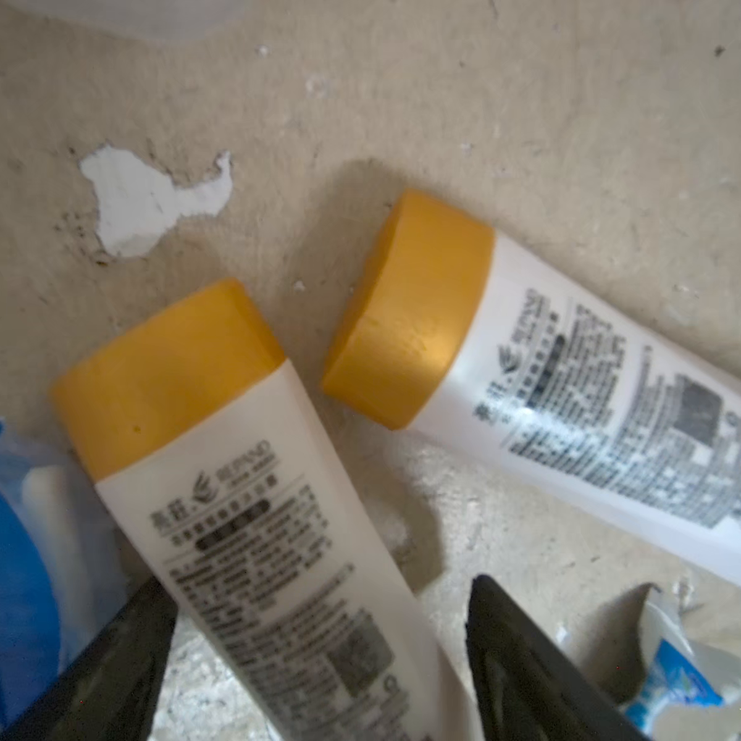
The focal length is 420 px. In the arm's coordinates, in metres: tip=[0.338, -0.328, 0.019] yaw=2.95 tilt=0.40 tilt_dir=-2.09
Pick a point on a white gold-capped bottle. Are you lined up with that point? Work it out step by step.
White gold-capped bottle: pixel (243, 474)
Spot straight below the gripper: (320, 601)
Error right in the picture ≈ -0.016 m
Error up in the picture ≈ 0.035 m
Picture right, in the arm's axes = (cos(yaw), sin(yaw)) = (cos(2.95), sin(2.95)) = (-0.982, 0.190)
Picture up, in the arm's axes = (-sin(yaw), cos(yaw)) = (-0.190, -0.982)
Move = error right * picture right + error up * picture up = -0.016 * (-0.982, 0.190) + 0.035 * (-0.190, -0.982) = (0.009, -0.037) m
Target = tip + move = (0.338, -0.328) + (0.009, -0.037) = (0.347, -0.365) m
Length of the move = sqrt(0.009^2 + (-0.037)^2) = 0.038 m
Lined up (within 0.02 m)? 0.038 >= 0.02, so no
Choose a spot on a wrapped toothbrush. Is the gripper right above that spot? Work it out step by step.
Wrapped toothbrush: pixel (0, 512)
Spot straight below the gripper: (320, 601)
Error right in the picture ≈ -0.060 m
Error up in the picture ≈ 0.027 m
Picture right, in the arm's axes = (cos(yaw), sin(yaw)) = (cos(2.95), sin(2.95)) = (-0.982, 0.190)
Picture up, in the arm's axes = (-sin(yaw), cos(yaw)) = (-0.190, -0.982)
Move = error right * picture right + error up * picture up = -0.060 * (-0.982, 0.190) + 0.027 * (-0.190, -0.982) = (0.054, -0.038) m
Target = tip + move = (0.338, -0.328) + (0.054, -0.038) = (0.392, -0.366) m
Length of the move = sqrt(0.054^2 + (-0.038)^2) = 0.066 m
Lined up (within 0.02 m)? 0.066 >= 0.02, so no
